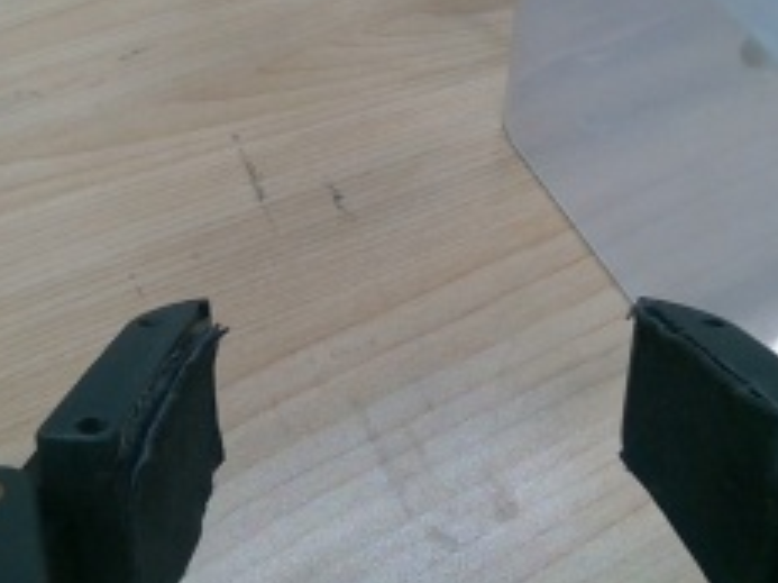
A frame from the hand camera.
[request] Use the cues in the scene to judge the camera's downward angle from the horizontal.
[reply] around 58 deg
